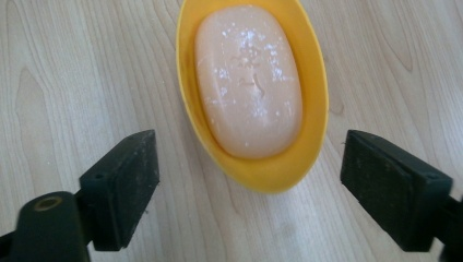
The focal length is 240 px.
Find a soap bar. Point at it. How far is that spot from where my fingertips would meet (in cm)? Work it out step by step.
Where the fingertips would meet: pixel (249, 144), depth ≈ 11.2 cm
Soap bar: pixel (246, 69), depth ≈ 13.0 cm
Forward = object depth - fingertip depth = 13.0 - 11.2 = 1.8 cm
Right of the fingertips ≈ -0.1 cm
Down from the fingertips ≈ -4.0 cm
Distance = √(forward² + right² + down²) = √(1.8² + (-0.1)² + (-4.0)²) = 4.4 cm
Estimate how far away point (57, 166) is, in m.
0.17
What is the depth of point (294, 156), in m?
0.13
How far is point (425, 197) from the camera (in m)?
0.06
